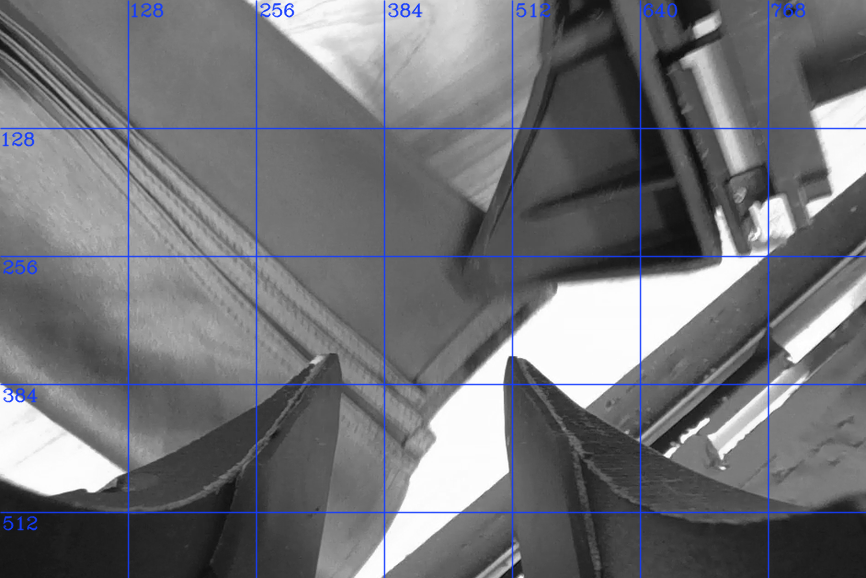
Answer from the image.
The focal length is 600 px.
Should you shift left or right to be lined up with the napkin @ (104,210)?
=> left
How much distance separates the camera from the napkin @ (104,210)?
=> 20.2 cm
